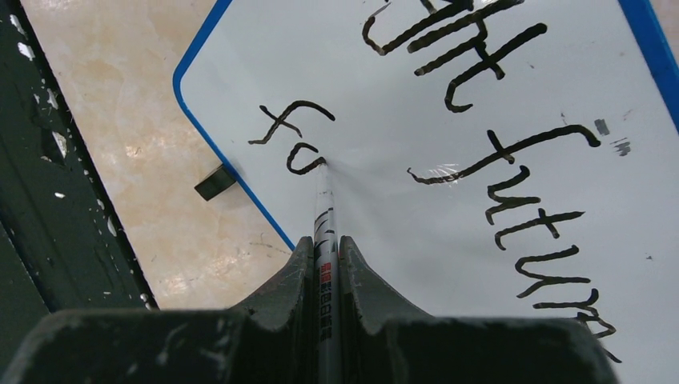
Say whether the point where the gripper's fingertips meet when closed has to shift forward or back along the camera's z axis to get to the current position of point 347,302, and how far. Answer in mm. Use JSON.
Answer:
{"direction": "back", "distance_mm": 68}

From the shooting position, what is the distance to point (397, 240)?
19.0 centimetres

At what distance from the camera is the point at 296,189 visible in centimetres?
20.9

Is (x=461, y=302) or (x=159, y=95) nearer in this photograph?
(x=461, y=302)

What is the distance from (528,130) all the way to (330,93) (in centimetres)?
8.3

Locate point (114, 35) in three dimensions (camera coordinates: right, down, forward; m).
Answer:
(-0.150, -0.106, 0.229)

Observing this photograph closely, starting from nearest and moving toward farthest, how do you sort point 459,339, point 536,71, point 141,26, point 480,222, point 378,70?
1. point 459,339
2. point 536,71
3. point 378,70
4. point 480,222
5. point 141,26

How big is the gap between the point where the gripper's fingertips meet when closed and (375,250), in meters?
0.061

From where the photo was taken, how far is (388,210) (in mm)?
183

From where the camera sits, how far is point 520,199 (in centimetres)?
14.4

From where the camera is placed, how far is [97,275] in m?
0.252

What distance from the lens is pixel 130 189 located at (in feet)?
0.812

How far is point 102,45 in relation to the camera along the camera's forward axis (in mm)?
229

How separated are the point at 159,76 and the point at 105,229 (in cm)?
11.7

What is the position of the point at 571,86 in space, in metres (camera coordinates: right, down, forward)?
(0.075, -0.035, 0.111)

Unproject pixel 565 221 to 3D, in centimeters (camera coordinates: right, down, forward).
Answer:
(9.2, 1.1, 14.0)

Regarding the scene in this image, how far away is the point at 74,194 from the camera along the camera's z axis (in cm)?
24.1

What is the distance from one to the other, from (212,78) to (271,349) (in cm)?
18.4

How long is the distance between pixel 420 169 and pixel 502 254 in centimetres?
5.7

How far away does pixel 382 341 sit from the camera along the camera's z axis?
0.033m

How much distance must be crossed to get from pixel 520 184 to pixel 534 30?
0.059 m

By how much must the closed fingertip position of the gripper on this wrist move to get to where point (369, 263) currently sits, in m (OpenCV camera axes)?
(0.022, 0.022, 0.062)

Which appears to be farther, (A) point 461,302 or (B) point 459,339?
(A) point 461,302

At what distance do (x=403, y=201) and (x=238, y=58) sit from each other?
11.1 cm

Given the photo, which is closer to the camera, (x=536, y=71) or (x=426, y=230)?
(x=536, y=71)

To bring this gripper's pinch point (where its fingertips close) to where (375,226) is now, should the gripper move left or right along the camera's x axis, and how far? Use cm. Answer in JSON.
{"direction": "right", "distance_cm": 2.4}

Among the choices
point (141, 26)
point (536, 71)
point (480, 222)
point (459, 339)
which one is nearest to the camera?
point (459, 339)
